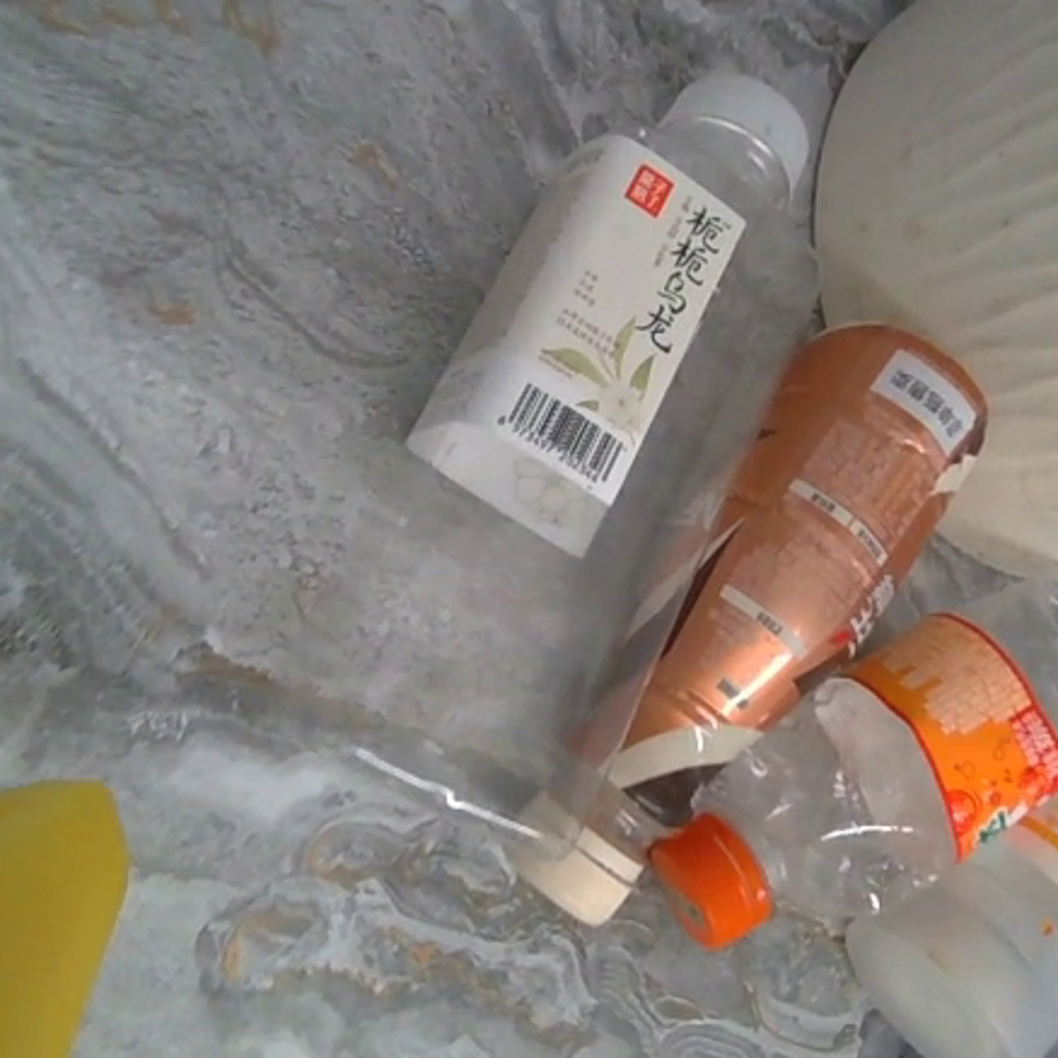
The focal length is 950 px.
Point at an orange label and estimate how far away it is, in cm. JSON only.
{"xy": [993, 750], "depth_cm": 25.4}
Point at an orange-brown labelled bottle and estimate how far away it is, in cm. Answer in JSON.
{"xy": [791, 564], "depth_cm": 22.6}
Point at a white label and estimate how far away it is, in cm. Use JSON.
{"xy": [909, 380], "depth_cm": 23.7}
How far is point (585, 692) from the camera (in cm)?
25.6
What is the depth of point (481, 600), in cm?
24.2
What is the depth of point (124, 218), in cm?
20.8
